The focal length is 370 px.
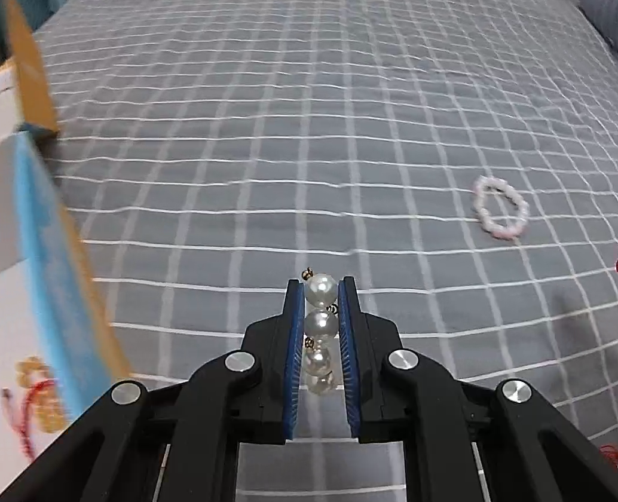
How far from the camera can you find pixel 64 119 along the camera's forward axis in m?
0.39

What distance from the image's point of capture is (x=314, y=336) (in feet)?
0.38

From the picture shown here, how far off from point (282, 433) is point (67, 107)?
526mm

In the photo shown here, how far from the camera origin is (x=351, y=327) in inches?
3.63

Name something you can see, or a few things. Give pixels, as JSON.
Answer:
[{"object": "pink-white bead bracelet", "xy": [499, 208]}, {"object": "pearl bracelet", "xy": [318, 328]}]

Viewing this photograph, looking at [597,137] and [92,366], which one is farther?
[597,137]

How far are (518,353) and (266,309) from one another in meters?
0.19

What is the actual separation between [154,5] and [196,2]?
3.89 inches

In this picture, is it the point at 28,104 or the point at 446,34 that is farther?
the point at 446,34

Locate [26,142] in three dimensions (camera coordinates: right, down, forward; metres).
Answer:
(-0.195, -0.067, 0.189)

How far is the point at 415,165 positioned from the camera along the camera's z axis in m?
0.35

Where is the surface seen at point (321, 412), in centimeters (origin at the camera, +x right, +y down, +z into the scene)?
(0.8, 10.5, 22.2)

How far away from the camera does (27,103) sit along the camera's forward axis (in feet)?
0.69

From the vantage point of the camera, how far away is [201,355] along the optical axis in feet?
0.78

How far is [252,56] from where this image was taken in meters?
0.48

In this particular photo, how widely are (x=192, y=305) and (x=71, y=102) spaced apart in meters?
0.38

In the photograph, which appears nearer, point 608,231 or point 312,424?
point 312,424

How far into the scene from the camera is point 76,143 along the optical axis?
36.1 cm
